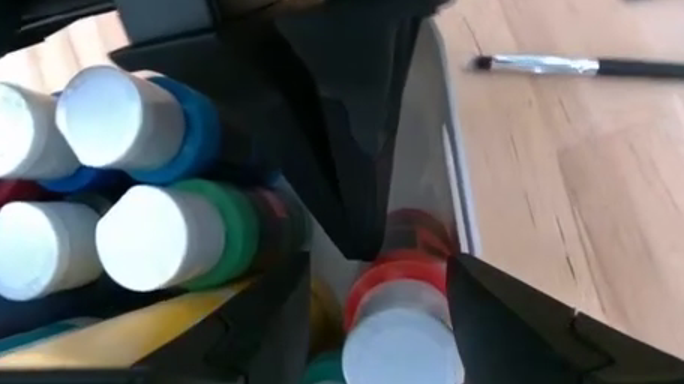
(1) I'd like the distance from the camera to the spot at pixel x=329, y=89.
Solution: about 4.1 inches
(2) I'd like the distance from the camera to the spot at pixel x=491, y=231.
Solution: about 7.9 inches
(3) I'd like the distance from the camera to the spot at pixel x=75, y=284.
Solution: about 5.5 inches
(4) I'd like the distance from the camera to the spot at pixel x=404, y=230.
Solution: about 6.2 inches
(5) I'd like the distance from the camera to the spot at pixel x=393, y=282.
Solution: about 4.7 inches
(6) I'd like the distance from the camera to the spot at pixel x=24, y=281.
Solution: about 5.1 inches
